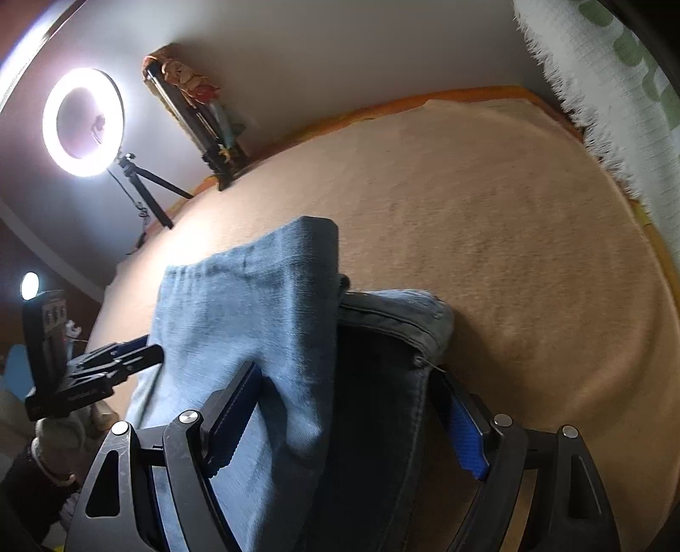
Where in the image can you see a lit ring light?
(83, 123)

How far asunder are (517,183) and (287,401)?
24.5cm

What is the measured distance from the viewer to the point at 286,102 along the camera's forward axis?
36.5cm

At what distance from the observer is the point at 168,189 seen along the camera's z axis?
474mm

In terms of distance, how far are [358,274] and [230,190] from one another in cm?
34.6

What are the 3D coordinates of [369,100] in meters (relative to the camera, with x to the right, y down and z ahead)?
(0.049, -0.326, 0.352)

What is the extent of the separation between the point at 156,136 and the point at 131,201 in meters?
0.265

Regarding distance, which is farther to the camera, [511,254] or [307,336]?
[511,254]

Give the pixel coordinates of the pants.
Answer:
(255, 305)

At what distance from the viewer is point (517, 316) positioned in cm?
13.5

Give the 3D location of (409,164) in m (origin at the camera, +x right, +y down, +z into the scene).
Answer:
(0.075, -0.139, 0.251)

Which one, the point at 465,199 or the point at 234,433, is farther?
the point at 465,199

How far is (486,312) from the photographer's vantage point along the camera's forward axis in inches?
5.75

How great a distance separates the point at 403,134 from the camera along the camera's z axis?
0.285 m

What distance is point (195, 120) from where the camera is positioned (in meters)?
0.347

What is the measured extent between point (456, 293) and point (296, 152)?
1.135ft

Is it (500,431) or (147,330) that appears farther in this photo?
(147,330)

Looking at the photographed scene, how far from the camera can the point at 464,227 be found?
184mm

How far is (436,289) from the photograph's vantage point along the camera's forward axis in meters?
0.170
